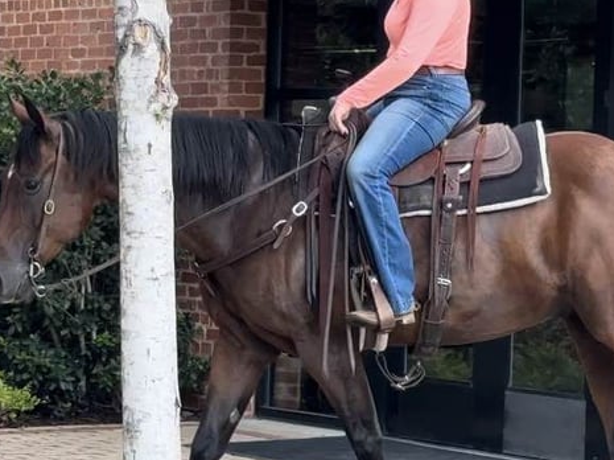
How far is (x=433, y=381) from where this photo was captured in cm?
1108

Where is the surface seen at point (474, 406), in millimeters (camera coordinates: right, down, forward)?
(1054, 1108, 10773)

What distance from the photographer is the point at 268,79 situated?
1227 cm

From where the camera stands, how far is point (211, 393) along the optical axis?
7.29 metres

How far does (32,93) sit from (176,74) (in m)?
1.17

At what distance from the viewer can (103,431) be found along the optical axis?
38.6 ft

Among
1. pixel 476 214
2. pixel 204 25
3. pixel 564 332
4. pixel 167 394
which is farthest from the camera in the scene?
pixel 204 25

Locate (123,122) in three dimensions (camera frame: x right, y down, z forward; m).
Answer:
(-0.62, -0.37, 5.87)

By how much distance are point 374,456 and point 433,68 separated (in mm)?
1606

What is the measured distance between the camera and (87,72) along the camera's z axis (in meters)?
13.2

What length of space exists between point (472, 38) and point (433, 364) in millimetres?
2100

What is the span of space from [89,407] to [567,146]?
5876 mm

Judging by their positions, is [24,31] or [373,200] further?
[24,31]

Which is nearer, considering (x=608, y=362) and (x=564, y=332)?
(x=608, y=362)

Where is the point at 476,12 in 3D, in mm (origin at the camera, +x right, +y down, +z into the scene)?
(1070, -1375, 10906)

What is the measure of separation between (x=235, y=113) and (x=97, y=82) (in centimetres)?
107

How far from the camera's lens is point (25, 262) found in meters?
6.96

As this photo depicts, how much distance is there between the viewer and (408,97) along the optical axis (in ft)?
23.0

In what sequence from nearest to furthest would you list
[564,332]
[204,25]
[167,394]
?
[167,394], [564,332], [204,25]

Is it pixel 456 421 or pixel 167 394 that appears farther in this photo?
pixel 456 421

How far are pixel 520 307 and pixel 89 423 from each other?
5461 mm

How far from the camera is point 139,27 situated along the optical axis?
583 cm

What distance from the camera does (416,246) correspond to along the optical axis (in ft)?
23.5
